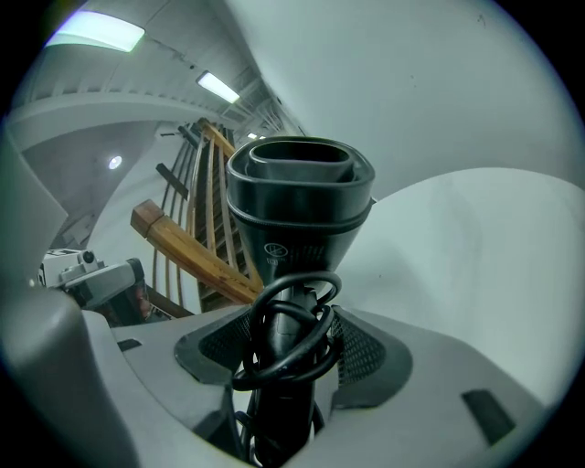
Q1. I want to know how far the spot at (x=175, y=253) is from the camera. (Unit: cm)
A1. That's 67.1 cm.

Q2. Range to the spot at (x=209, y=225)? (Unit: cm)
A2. 101.7 cm, roughly.

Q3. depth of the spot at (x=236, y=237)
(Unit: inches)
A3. Roughly 62.2 in.

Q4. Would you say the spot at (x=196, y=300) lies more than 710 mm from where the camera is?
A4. yes

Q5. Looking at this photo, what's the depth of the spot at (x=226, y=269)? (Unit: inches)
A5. Looks like 35.6 in.

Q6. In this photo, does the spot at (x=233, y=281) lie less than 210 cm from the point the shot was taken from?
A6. yes

